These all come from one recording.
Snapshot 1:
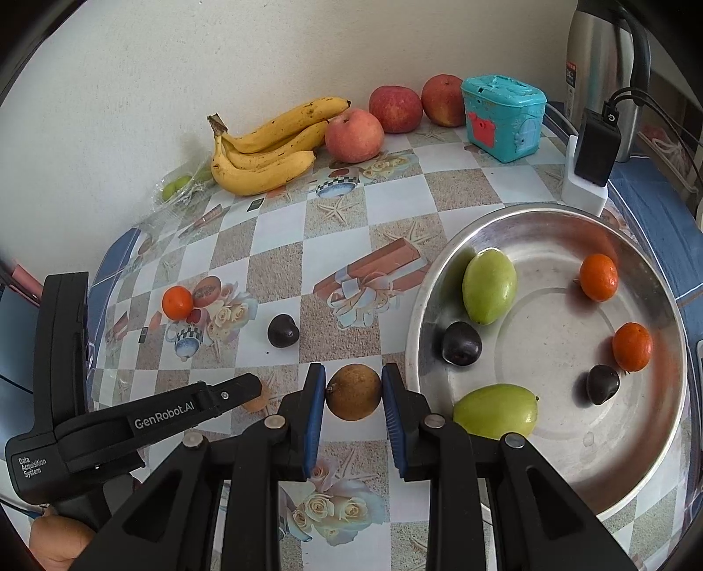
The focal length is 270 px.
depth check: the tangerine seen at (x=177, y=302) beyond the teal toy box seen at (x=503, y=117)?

Yep.

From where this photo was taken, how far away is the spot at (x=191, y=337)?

25.6 centimeters.

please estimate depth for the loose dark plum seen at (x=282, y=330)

20.3 centimeters.

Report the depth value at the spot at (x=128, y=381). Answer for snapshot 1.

26.4 centimeters.

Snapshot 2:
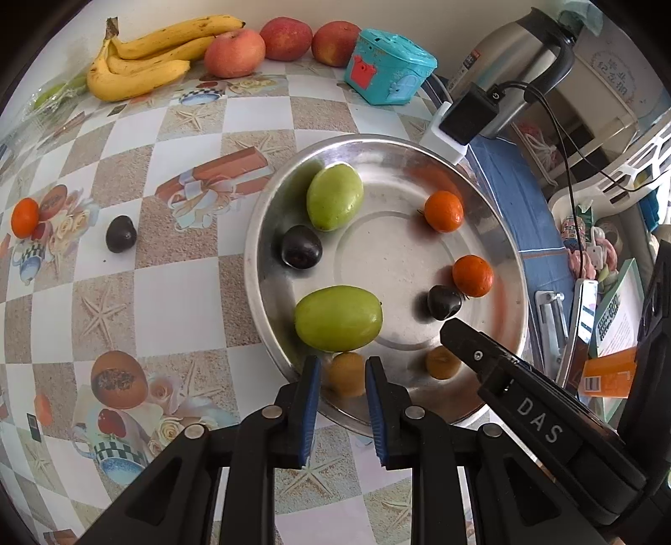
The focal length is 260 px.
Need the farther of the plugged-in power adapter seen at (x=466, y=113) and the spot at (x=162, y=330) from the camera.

The plugged-in power adapter seen at (x=466, y=113).

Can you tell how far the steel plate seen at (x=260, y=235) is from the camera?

13.7 centimeters.

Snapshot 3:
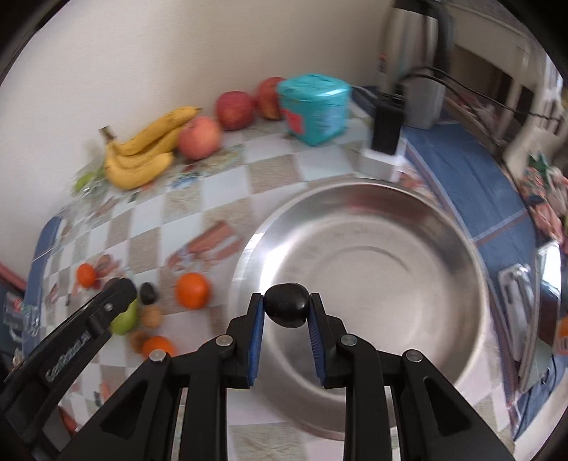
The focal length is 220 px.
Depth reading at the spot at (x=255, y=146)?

30.0 centimeters.

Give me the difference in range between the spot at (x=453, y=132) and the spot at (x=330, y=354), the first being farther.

19.6 centimeters.

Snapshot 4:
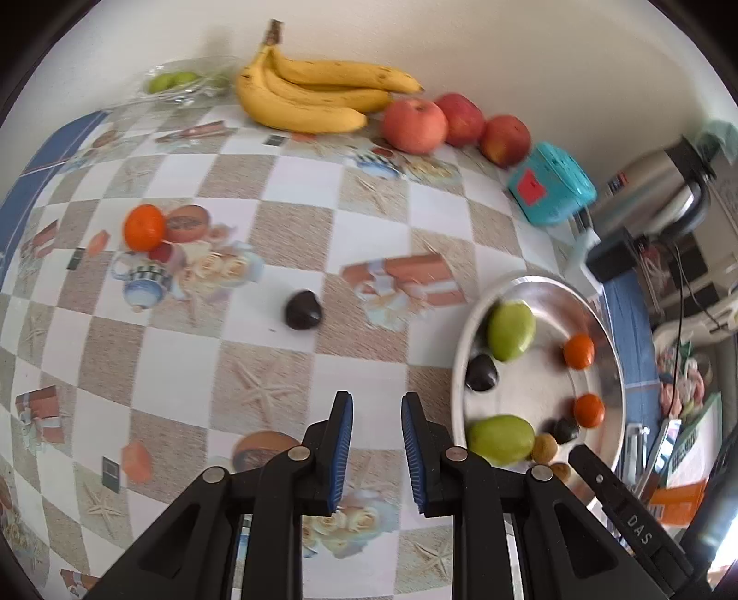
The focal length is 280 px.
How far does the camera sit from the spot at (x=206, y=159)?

21.0 centimeters.

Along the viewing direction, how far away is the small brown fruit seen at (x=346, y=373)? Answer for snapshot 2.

12.8 centimeters.

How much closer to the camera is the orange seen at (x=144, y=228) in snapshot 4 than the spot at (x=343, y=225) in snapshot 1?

10.0 centimeters.

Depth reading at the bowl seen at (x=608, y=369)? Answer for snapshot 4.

22.7 centimeters.

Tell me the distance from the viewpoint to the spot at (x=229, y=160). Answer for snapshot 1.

33.5 centimeters.

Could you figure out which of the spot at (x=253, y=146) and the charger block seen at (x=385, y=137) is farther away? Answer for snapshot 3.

The spot at (x=253, y=146).

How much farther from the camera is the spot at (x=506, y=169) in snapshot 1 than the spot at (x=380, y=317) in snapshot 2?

8.5 centimeters.

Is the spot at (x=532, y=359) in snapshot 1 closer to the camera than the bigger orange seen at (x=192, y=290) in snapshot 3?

Yep.

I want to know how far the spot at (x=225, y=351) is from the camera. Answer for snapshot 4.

17.0 centimeters.

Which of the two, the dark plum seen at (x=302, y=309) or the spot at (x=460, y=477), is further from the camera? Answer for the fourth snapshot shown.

The dark plum seen at (x=302, y=309).

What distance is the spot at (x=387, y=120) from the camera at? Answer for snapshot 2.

24.1 centimeters.

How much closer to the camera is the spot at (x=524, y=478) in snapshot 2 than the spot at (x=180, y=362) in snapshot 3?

2.2 centimeters.

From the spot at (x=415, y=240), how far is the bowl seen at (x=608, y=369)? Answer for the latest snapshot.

25.0 centimeters.

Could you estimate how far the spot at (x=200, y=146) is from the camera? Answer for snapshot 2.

16.8 centimeters.

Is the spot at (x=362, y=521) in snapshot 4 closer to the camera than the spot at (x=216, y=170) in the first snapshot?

Yep.

